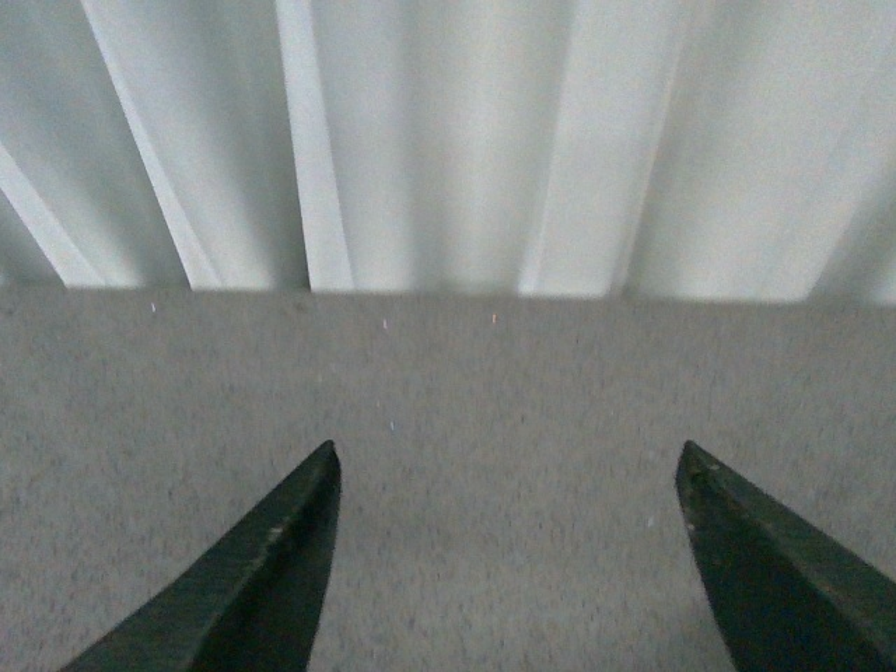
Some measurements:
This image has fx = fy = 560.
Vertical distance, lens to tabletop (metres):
0.337
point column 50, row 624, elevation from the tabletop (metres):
0.000
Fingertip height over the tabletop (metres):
0.252
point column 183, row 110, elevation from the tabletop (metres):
0.184
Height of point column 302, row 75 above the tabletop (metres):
0.211
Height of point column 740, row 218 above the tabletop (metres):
0.097
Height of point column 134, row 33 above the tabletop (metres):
0.239
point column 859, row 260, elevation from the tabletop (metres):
0.051
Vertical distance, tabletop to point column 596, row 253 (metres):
0.055
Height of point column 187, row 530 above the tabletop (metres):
0.000
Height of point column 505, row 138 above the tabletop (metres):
0.154
